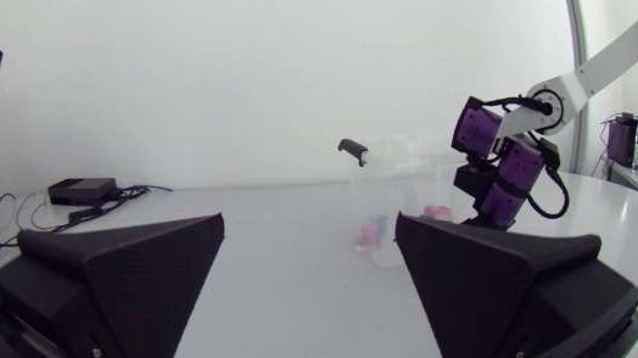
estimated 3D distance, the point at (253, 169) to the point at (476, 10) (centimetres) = 95.1
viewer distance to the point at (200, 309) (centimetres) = 30.7
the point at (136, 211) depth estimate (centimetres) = 60.0
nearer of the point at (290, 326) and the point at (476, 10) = point at (290, 326)
